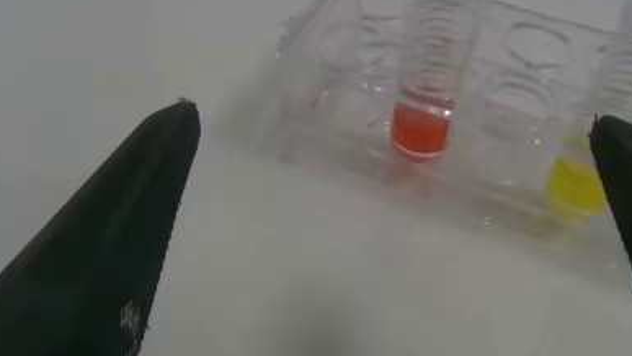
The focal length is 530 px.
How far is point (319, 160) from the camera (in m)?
0.28
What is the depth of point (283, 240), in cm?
24.6
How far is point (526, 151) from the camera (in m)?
0.27
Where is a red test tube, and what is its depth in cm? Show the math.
Position in the image: (427, 57)
Opposite edges: (406, 36), (470, 55)
Apparent span = sqrt((470 - 406)**2 + (55 - 36)**2) = 67 px
Actual span ~ 2.7 cm
Depth = focal length * actual span / apparent span = 530 * 2.7 / 67 = 21.4 cm
